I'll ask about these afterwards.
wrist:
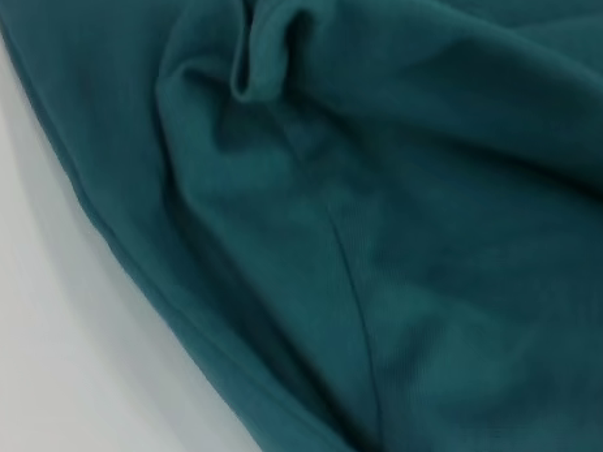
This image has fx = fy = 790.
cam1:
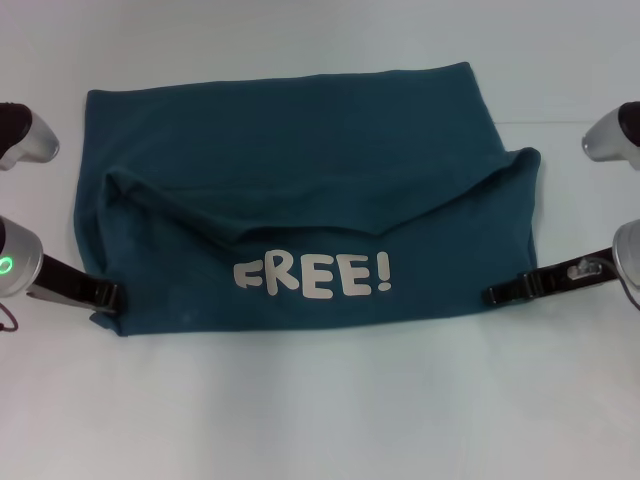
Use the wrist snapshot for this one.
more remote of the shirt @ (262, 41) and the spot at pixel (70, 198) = The spot at pixel (70, 198)
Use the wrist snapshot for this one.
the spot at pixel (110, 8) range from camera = 245 millimetres
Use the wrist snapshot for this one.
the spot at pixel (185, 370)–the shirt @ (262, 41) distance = 91 millimetres
